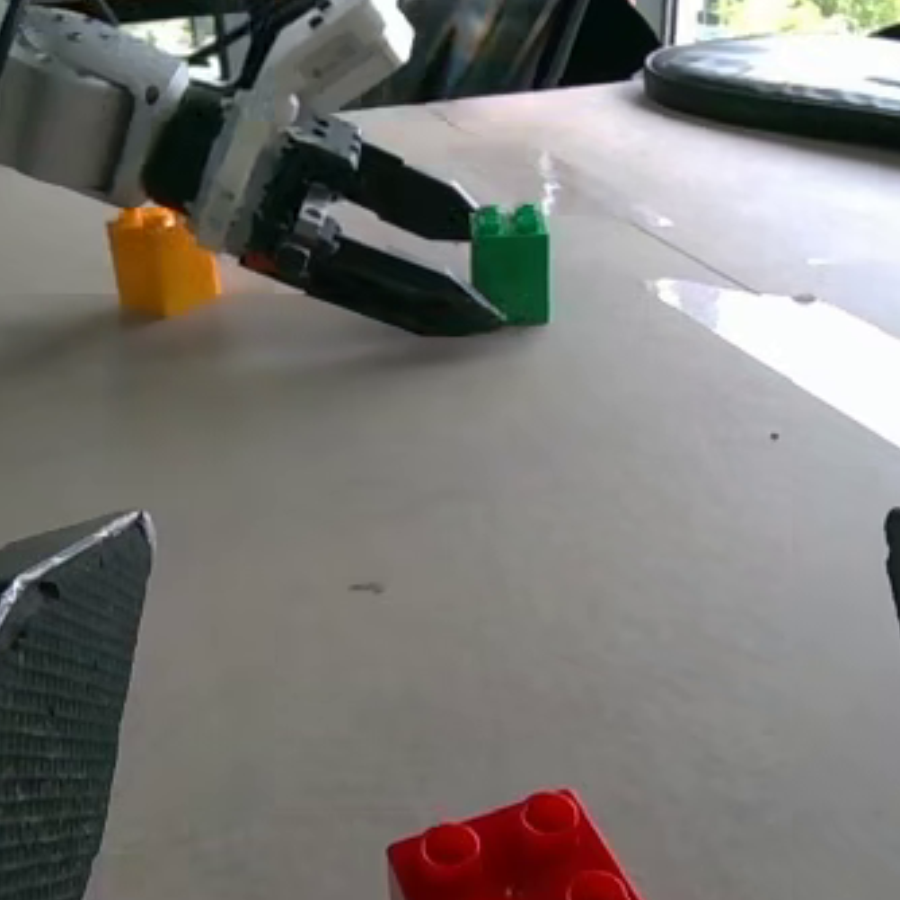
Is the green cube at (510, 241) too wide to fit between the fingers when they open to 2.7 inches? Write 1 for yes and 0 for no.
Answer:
0
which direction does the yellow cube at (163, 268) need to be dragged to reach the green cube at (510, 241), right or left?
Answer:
right
